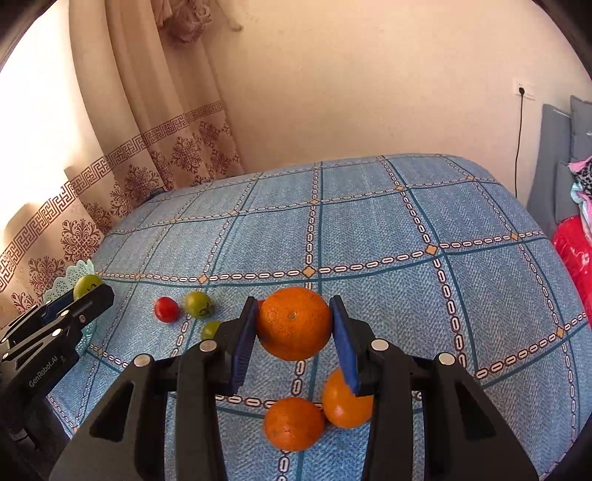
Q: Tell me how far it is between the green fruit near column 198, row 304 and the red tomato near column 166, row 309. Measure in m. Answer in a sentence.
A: The green fruit near column 198, row 304 and the red tomato near column 166, row 309 sit about 0.044m from each other.
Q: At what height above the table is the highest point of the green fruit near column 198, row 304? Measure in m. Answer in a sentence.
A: The top of the green fruit near column 198, row 304 is 0.026m above the table.
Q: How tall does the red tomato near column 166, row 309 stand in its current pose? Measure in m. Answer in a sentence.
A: The red tomato near column 166, row 309 rises 0.028m from the table.
